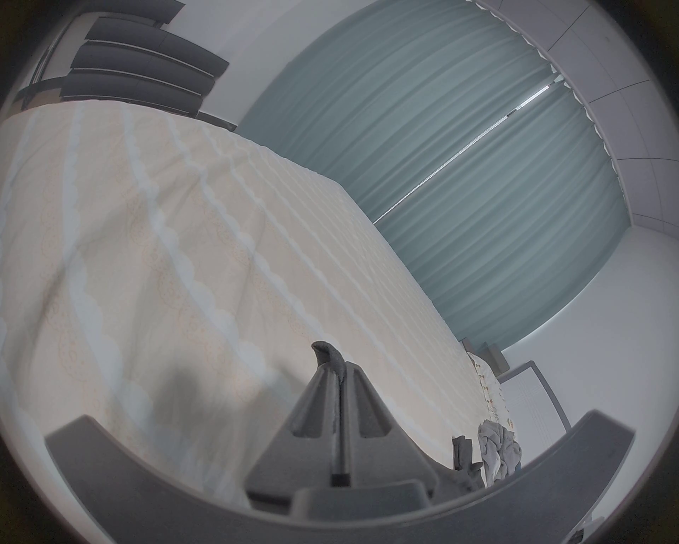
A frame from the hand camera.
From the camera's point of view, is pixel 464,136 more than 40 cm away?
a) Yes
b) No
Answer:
a
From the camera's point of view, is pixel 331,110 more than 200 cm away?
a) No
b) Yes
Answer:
a
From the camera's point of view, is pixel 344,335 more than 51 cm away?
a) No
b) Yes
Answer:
a
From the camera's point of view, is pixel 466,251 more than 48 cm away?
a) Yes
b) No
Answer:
a
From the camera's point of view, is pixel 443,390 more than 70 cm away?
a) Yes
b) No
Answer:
b
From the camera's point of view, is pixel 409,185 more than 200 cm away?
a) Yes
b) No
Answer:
b
